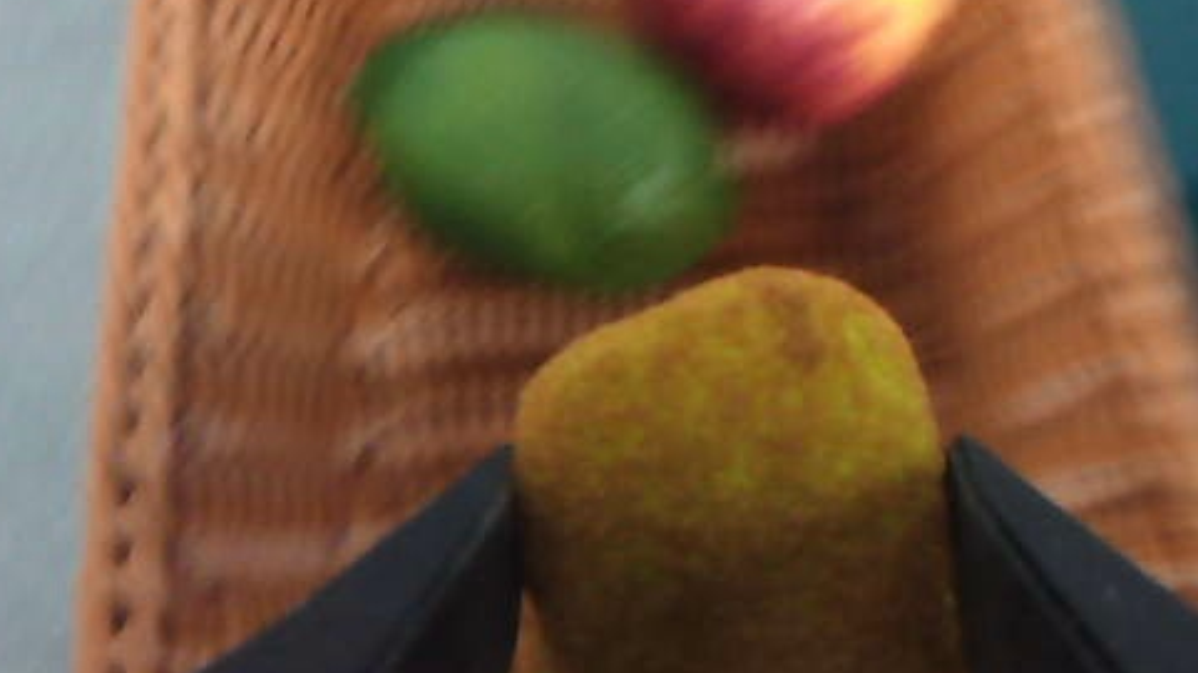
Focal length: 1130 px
the basket at <306, 371> camera range: 22.6 centimetres
the green fruit at <533, 140> length estimate: 7.9 centimetres
the green fruit at <533, 140> grasp width: 4.9 centimetres
